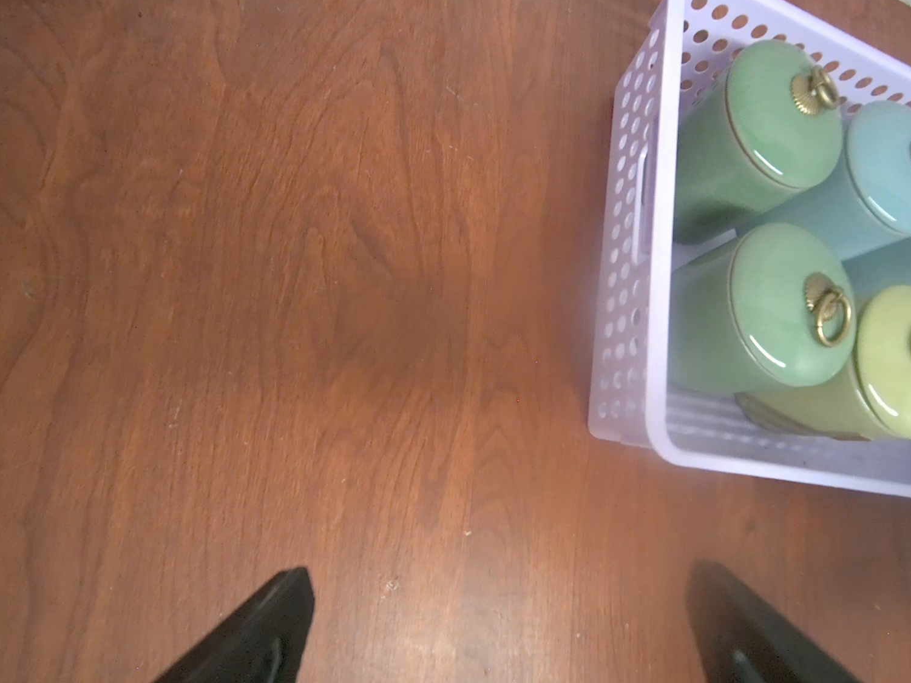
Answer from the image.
the yellow-green canister at pixel (894, 395) L/R of the gripper:
Right
the yellow-green canister at pixel (894, 395) depth along approach from the fingertips:
11.4 cm
